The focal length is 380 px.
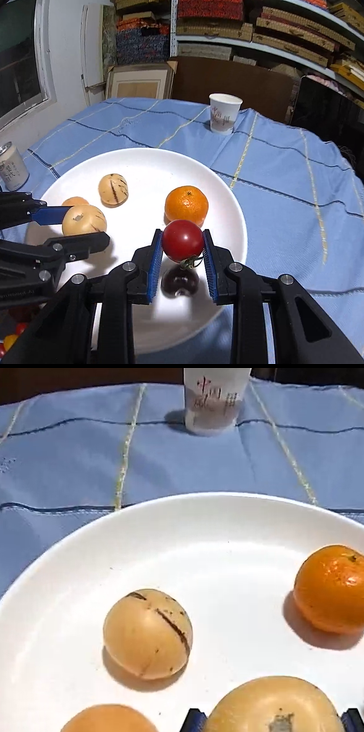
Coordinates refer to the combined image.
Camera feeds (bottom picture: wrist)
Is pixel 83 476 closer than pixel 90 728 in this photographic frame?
No

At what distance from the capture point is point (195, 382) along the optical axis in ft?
1.15

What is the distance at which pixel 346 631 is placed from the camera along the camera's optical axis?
0.17 meters

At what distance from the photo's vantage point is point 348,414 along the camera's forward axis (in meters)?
0.47

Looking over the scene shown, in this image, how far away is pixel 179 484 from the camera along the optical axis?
1.023ft

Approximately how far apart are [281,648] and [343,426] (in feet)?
1.18

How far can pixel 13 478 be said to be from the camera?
32.2 centimetres

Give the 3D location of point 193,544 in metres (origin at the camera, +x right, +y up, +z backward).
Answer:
(0.007, 0.003, -0.221)

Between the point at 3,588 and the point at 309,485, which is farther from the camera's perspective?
the point at 309,485

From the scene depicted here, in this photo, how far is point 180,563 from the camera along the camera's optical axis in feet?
0.71

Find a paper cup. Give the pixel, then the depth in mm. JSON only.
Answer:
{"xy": [216, 391], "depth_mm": 348}

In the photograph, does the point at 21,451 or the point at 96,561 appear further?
the point at 21,451

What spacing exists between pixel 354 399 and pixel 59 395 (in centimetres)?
42.0

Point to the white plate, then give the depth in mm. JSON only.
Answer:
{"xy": [216, 534], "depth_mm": 225}

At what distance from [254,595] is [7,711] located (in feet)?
0.46

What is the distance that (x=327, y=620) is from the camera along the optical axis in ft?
0.57

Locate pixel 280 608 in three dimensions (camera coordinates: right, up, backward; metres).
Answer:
(0.053, -0.032, -0.200)

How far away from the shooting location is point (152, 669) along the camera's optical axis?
6.05 inches

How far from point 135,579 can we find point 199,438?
0.22 meters

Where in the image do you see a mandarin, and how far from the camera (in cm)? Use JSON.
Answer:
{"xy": [338, 588], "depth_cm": 16.7}
